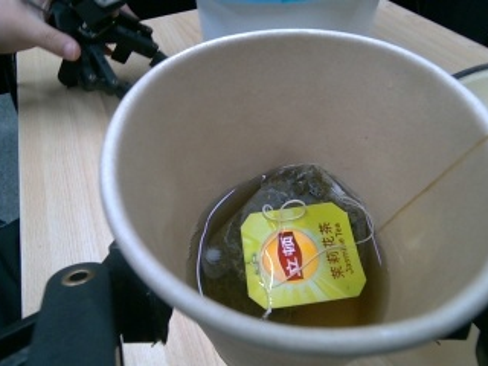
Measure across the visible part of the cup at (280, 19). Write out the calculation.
True size ≈ 16.5 cm
Opposite edges: (200, 19), (371, 19)
Size in the image = 371 - 200 = 171 px
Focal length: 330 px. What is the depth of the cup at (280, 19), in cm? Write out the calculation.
Depth = focal length × true size / size in the image = 330 × 16.5 / 171 = 31.8 cm
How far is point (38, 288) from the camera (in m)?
0.236
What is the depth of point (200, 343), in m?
0.209
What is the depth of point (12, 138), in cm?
141.4
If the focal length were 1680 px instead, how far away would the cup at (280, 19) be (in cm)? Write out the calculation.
Depth = focal length × true size / size in the image = 1680 × 16.5 / 171 = 162.1 cm
